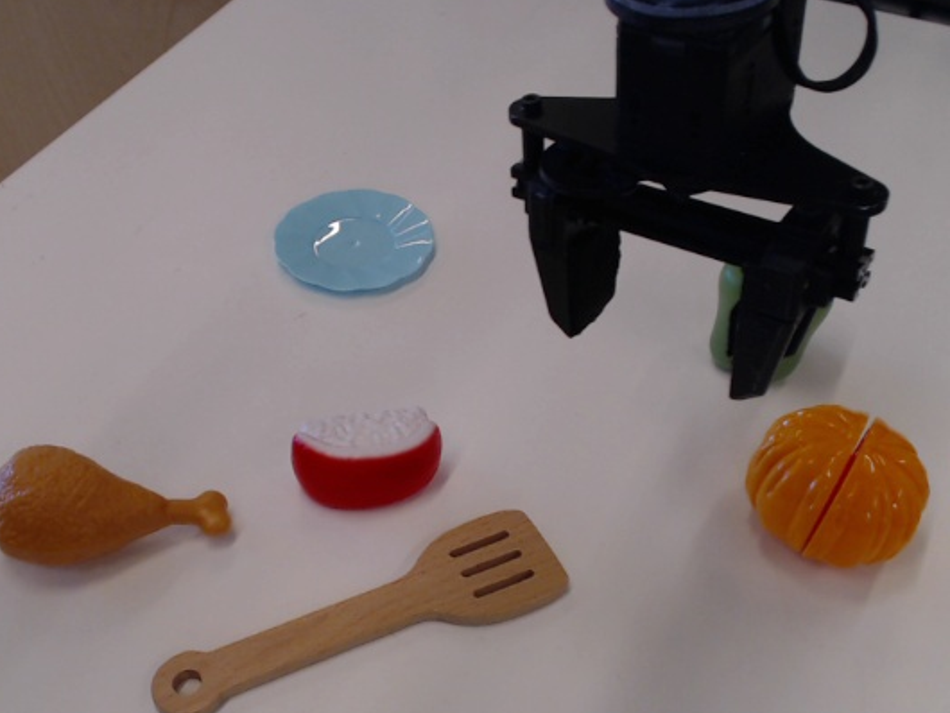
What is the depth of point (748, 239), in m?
0.276
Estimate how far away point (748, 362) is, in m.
0.291
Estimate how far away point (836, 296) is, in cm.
27.0
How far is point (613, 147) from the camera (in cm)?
28.1
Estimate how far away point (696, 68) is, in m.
0.247
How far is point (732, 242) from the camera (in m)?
0.280
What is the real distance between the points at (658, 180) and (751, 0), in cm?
4.9
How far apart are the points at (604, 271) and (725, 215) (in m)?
0.053
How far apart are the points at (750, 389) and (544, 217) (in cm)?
7.4
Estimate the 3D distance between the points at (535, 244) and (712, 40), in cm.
8.4
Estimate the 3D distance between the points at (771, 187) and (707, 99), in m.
0.028
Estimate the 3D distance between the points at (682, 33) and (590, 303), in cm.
10.8
